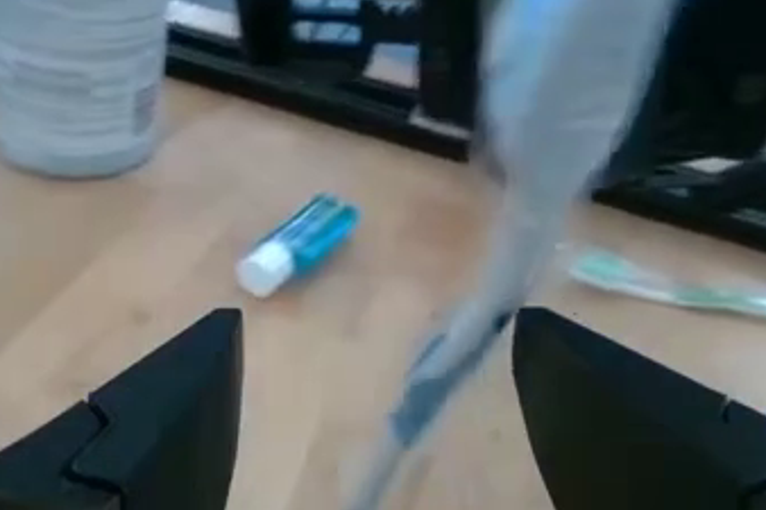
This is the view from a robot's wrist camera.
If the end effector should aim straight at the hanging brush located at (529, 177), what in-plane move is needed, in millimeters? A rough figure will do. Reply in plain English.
Move 19 mm right and 26 mm up to align with the hanging brush located at (529, 177).

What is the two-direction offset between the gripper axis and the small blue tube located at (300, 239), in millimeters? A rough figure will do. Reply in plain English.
In gripper coordinates, pointing the fingers straight at the small blue tube located at (300, 239) calls for a shift of 15 mm left and 96 mm down.

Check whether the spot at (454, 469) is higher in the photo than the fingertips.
No.

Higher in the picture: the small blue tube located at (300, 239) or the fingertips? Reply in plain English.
The small blue tube located at (300, 239) is higher in the picture.

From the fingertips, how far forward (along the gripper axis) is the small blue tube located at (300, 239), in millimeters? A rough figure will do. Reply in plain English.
Around 267 mm to go.

